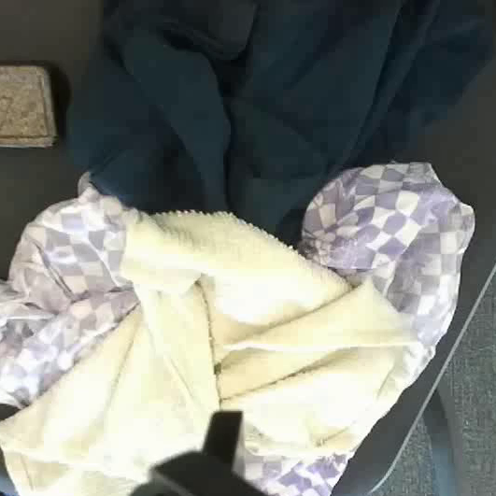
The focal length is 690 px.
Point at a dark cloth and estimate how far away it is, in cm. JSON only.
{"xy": [271, 103], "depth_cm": 42.4}
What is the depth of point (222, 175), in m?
0.41
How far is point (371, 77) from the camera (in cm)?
43.3
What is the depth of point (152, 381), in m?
0.50
